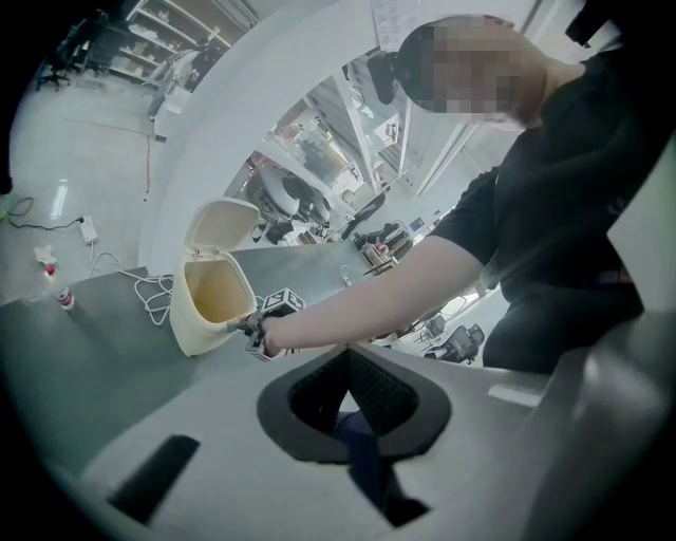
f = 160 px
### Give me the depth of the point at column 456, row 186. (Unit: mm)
3640 millimetres

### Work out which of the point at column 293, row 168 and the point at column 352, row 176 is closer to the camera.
the point at column 293, row 168

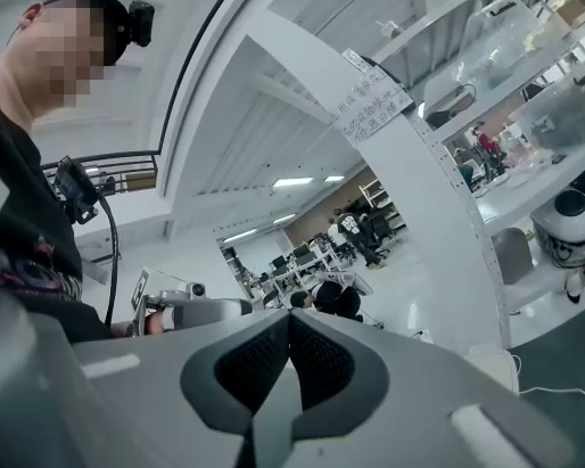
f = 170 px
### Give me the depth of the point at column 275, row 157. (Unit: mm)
2954 millimetres

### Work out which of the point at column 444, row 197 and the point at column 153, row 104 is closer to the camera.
the point at column 444, row 197

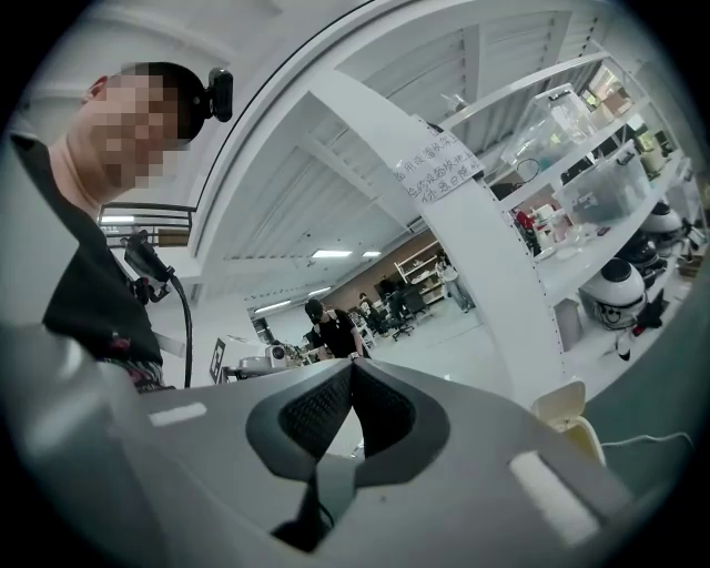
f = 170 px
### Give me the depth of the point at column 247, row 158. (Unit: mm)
1024 millimetres

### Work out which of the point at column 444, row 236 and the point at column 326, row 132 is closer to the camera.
the point at column 444, row 236

